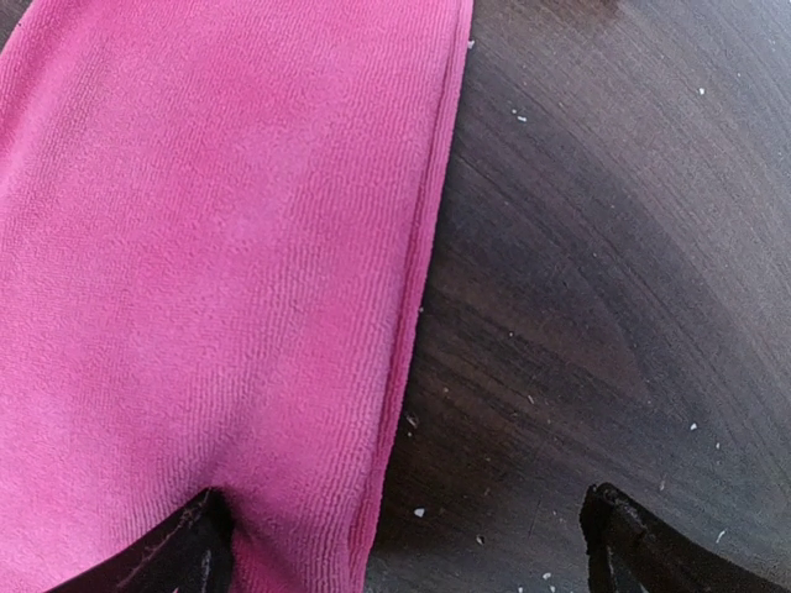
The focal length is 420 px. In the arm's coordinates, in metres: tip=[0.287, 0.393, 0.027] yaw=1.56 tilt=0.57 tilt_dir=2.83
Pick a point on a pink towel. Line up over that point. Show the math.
Pink towel: pixel (224, 167)
Going straight down, the gripper lands at: (398, 498)
Gap right in the picture: about -0.044 m
Gap up in the picture: about 0.086 m
Picture right, in the arm's axes = (cos(yaw), sin(yaw)) = (cos(1.56), sin(1.56)) = (0.011, 1.000)
Picture up, in the arm's axes = (-sin(yaw), cos(yaw)) = (-1.000, 0.011)
Move = gap right * picture right + gap up * picture up = -0.044 * (0.011, 1.000) + 0.086 * (-1.000, 0.011) = (-0.086, -0.043) m
New position = tip + move = (0.287, 0.393) + (-0.086, -0.043) = (0.201, 0.350) m
Distance to move = sqrt((-0.086)^2 + (-0.043)^2) = 0.096 m
Lined up already (within 0.02 m)? 0.096 >= 0.02, so no
